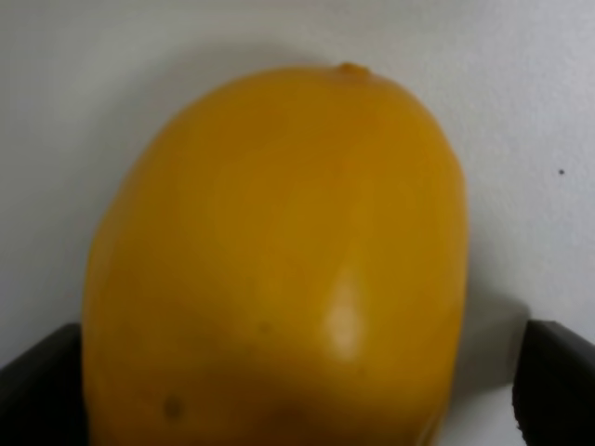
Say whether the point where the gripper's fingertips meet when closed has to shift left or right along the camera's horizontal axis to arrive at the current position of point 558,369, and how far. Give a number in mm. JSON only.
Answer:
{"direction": "right", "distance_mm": 44}

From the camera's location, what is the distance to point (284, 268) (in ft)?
0.24

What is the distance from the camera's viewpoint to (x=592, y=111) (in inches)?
4.22

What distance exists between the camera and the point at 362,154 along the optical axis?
78mm

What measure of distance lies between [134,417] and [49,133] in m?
0.06

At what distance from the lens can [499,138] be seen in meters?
0.11

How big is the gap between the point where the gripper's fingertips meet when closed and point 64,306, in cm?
5.8

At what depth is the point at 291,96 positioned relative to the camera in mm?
83

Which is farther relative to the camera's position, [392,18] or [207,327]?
[392,18]

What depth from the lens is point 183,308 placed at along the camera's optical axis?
7.5 centimetres

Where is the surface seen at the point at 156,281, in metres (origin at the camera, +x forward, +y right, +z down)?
(0.076, -0.019, 0.007)

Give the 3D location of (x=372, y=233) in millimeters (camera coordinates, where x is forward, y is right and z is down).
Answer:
(76, 10, 1)

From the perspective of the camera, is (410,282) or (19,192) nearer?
(410,282)

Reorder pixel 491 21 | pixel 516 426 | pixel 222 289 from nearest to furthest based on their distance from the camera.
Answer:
1. pixel 222 289
2. pixel 491 21
3. pixel 516 426

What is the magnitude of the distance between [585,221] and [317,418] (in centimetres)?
7.3

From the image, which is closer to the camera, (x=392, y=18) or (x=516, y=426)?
(x=392, y=18)

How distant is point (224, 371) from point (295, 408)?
1.1 cm

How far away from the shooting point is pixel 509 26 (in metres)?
0.10

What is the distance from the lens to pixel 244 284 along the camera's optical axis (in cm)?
7.3

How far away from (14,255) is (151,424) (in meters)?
0.07

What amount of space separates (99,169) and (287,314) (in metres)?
0.06

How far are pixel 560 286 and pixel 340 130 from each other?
0.224 feet

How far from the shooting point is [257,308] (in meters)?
0.07

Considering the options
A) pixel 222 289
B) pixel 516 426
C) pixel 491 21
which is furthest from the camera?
pixel 516 426

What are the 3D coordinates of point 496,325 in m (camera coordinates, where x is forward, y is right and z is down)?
(0.123, 0.044, 0.022)

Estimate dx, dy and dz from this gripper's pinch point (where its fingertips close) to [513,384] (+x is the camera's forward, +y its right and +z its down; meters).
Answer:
(0.005, 0.044, 0.004)
